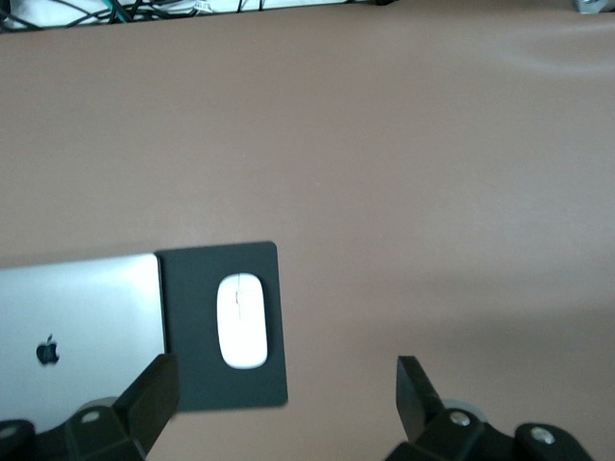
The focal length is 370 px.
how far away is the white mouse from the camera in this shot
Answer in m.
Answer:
0.458
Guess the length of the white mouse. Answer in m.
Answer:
0.116
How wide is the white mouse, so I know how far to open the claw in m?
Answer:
0.058
